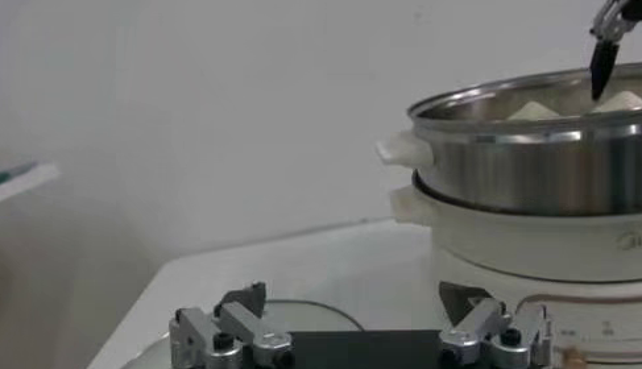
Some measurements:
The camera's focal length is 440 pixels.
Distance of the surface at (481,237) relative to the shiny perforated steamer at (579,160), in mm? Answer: Roughly 98 millimeters in a straight line.
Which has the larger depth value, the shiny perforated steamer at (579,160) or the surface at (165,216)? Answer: the surface at (165,216)
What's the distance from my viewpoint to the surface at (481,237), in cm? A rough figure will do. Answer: That's 35 centimeters.
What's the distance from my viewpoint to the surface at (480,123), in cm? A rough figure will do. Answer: I'd say 32 centimeters.
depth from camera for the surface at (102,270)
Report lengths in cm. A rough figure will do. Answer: Around 79 centimeters.
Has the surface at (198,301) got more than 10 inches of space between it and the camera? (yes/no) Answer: Yes.
